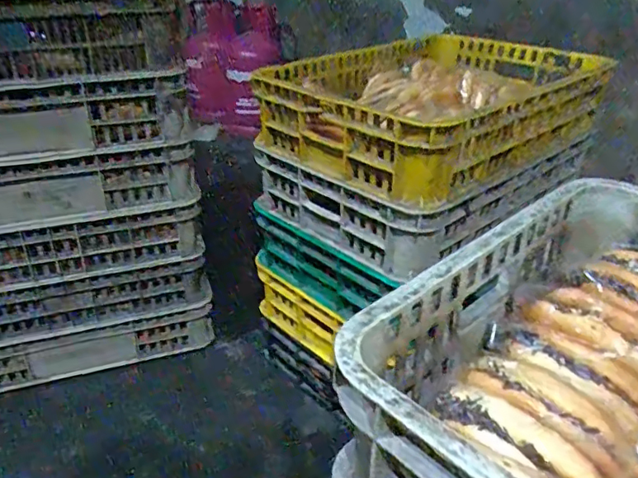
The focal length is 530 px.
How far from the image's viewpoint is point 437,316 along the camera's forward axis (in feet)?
1.385

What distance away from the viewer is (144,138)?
991mm

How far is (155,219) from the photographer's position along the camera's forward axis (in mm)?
1129

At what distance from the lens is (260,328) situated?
4.249 ft

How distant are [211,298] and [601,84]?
36.70 inches

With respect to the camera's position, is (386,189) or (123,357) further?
(123,357)

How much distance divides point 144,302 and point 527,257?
0.959 m

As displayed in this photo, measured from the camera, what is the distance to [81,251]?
1098 millimetres

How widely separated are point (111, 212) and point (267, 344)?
48.9 cm

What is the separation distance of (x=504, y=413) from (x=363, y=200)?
0.520 m

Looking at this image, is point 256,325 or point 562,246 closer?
point 562,246

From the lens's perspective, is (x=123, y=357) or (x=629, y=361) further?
(x=123, y=357)

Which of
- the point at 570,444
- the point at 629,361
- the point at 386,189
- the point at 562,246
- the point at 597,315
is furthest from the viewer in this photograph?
the point at 386,189

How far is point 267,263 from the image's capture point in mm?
1140

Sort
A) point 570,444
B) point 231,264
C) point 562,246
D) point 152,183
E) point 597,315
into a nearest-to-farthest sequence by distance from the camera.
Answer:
point 570,444, point 597,315, point 562,246, point 152,183, point 231,264

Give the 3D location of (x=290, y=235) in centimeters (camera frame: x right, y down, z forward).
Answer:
(-5.7, -0.7, 105.7)

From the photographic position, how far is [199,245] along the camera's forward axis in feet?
3.921

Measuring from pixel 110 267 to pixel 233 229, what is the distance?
0.294m

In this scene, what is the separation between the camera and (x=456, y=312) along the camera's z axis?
442mm

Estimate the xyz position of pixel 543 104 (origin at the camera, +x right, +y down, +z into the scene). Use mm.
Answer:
(371, -224, 913)

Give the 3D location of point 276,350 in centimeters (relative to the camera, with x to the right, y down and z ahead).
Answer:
(-10.6, 27.5, 130.1)

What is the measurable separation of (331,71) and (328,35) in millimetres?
94

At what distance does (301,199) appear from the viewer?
979 mm
